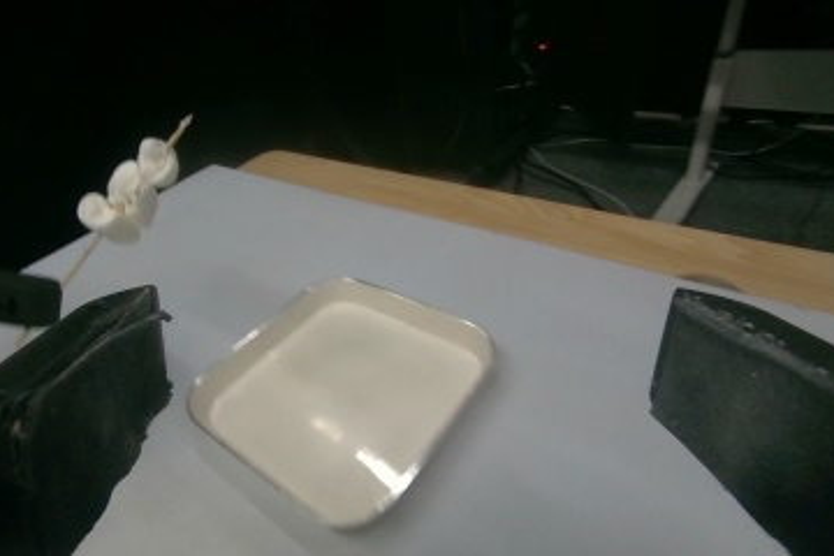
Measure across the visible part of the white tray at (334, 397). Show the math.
Physical size: about 14.5 cm
Edge pixels: (269, 478), (404, 298)
Apparent size = sqrt((404 - 269)^2 + (478 - 298)^2) = 225 px
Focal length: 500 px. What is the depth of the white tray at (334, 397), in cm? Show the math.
Depth = focal length * physical size / apparent size = 500 * 14.5 / 225 = 32.2 cm
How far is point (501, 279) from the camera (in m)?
0.372
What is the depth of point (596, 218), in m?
0.439
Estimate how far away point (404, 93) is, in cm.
153.8
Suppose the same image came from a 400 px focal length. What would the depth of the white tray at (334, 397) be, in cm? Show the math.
Depth = focal length * physical size / apparent size = 400 * 14.5 / 225 = 25.8 cm
